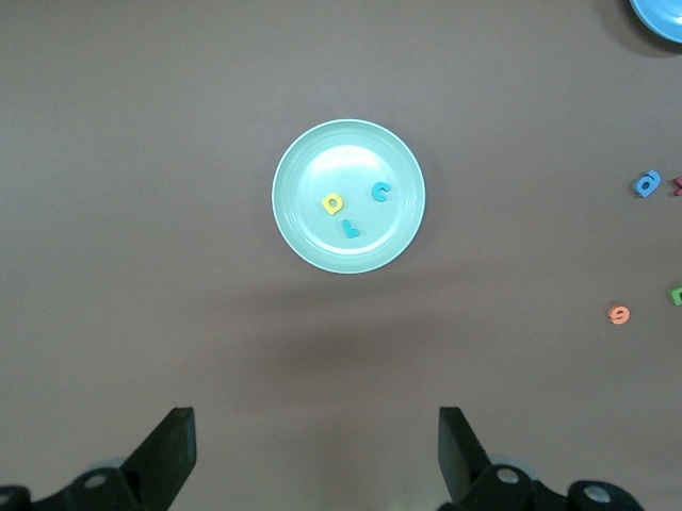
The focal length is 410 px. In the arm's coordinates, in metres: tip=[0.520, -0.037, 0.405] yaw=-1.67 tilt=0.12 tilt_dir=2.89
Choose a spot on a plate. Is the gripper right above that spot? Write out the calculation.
Plate: at (348, 194)
Going straight down, the gripper lands at: (341, 245)
Error right in the image ~ 0.011 m
Error up in the image ~ 0.069 m
Image right, in the arm's axes = (cos(yaw), sin(yaw)) = (cos(-1.67), sin(-1.67)) = (-0.099, -0.995)
Image up, in the arm's axes = (-sin(yaw), cos(yaw)) = (0.995, -0.099)
Move = error right * image right + error up * image up = 0.011 * (-0.099, -0.995) + 0.069 * (0.995, -0.099) = (0.068, -0.018) m
Target = tip + move = (0.520, -0.037) + (0.068, -0.018) = (0.588, -0.055) m
Distance to move = sqrt(0.068**2 + (-0.018)**2) = 0.070 m
Lined up (within 0.02 m)? 0.070 >= 0.02, so no
